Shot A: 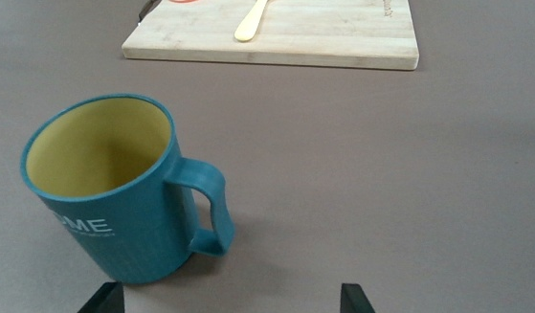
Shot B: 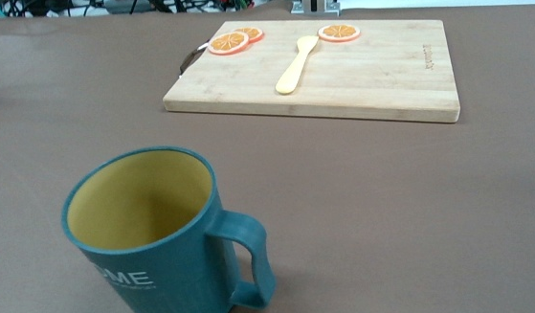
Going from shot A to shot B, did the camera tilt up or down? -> up
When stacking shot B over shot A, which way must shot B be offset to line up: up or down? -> up
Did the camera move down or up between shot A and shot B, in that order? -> up
